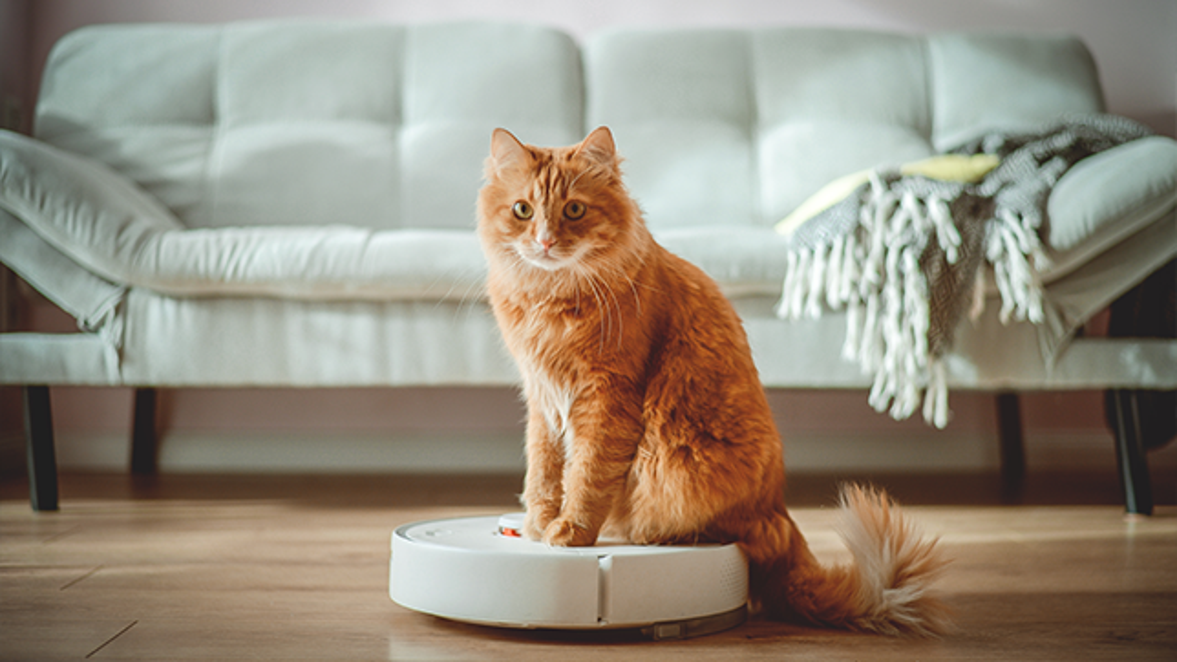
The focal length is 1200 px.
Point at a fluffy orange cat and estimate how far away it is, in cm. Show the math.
Pixel: (662, 399)
Edges: (487, 161), (867, 629)
Apparent size = √((867 - 487)² + (629 - 161)²) = 603 px
True size ≈ 57.5 cm
Distance = focal length · true size / apparent size = 1200 · 57.5 / 603 = 114.4 cm
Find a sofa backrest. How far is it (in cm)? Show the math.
Pixel: (534, 86)
Edges: (37, 123), (1097, 101)
Apparent size = √((1097 - 37)² + (123 - 101)²) = 1060 px
True size ≈ 195.7 cm
Distance = focal length · true size / apparent size = 1200 · 195.7 / 1060 = 221.5 cm
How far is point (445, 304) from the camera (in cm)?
168.8
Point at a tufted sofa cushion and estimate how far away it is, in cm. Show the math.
Pixel: (307, 114)
Edges: (37, 117), (582, 114)
Apparent size = √((582 - 37)² + (117 - 114)²) = 545 px
True size ≈ 100.0 cm
Distance = focal length · true size / apparent size = 1200 · 100.0 / 545 = 220.2 cm
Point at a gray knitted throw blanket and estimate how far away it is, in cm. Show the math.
Pixel: (934, 255)
Edges: (843, 346), (1113, 116)
Apparent size = √((1113 - 843)² + (346 - 116)²) = 355 px
True size ≈ 48.4 cm
Distance = focal length · true size / apparent size = 1200 · 48.4 / 355 = 163.6 cm
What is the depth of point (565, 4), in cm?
240.7
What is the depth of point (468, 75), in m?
2.216
